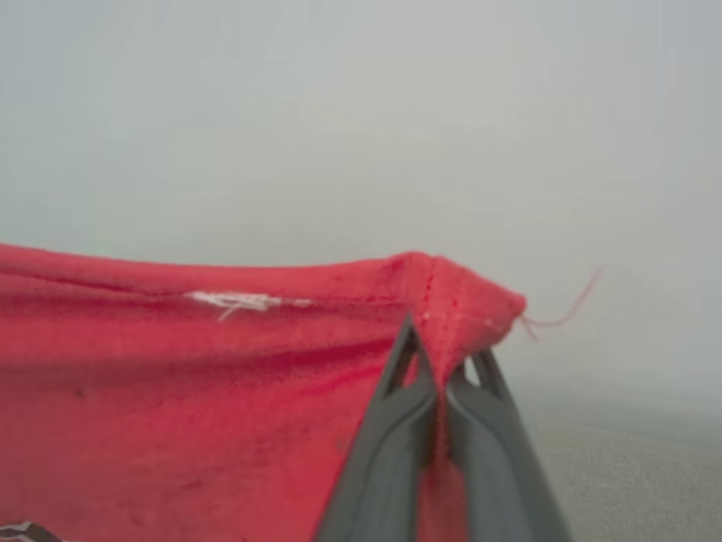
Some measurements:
> Is it pixel [87, 169] or pixel [581, 434] that's closer to the camera?
pixel [581, 434]
> In terms of distance to the camera, which is greater: pixel [557, 217] or pixel [645, 57]?
pixel [557, 217]
> How far does the camera sit from pixel [40, 22]?
65.5cm
> Any idea how far pixel [645, 57] is from pixel [87, 169]?
71.2cm
> What is the distance between the camera and pixel [586, 106]?
44.5cm
> So how far away from us is pixel [560, 11] in this picture?
41.9cm
